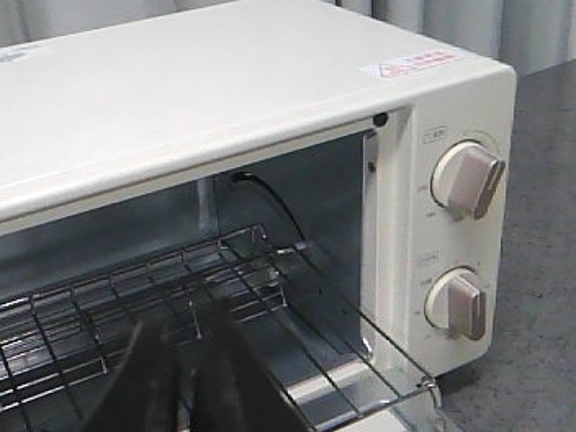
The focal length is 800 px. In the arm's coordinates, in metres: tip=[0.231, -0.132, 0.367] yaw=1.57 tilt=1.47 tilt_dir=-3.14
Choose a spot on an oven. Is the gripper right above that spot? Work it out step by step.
Oven: pixel (89, 118)
Where the gripper would land: below the picture
Offset right in the picture ≈ -0.046 m
Offset up in the picture ≈ 0.247 m
Picture right, in the arm's axes = (cos(yaw), sin(yaw)) = (cos(1.57), sin(1.57)) = (0.001, 1.000)
Picture up, in the arm's axes = (-sin(yaw), cos(yaw)) = (-1.000, 0.001)
Move = offset right × picture right + offset up × picture up = -0.046 × (0.001, 1.000) + 0.247 × (-1.000, 0.001) = (-0.247, -0.046) m
Target = tip + move = (0.231, -0.132) + (-0.247, -0.046) = (-0.016, -0.178) m
Length of the move = √((-0.247)² + (-0.046)²) = 0.251 m
Lined up (within 0.02 m)? 0.251 ≥ 0.02, so no
